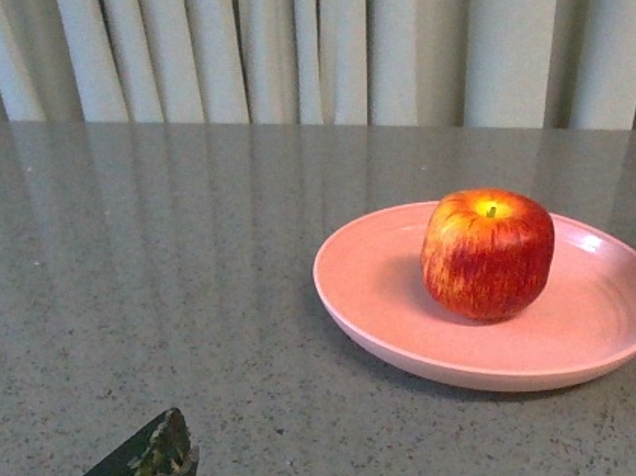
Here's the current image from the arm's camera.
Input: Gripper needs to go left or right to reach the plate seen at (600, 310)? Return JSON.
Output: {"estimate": "right"}
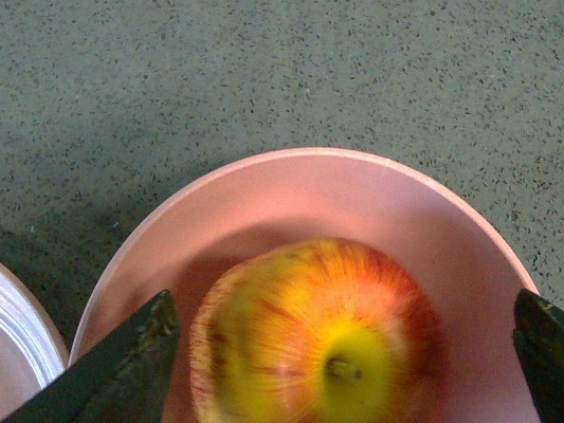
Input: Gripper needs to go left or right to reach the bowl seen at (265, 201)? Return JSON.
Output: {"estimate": "left"}
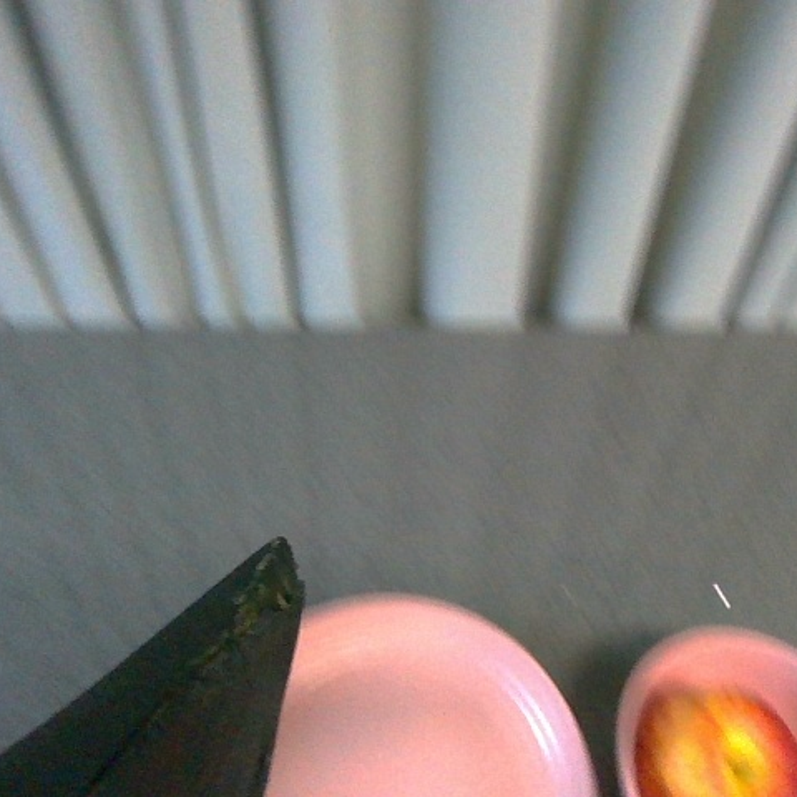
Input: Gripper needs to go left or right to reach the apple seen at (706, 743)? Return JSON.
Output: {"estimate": "right"}
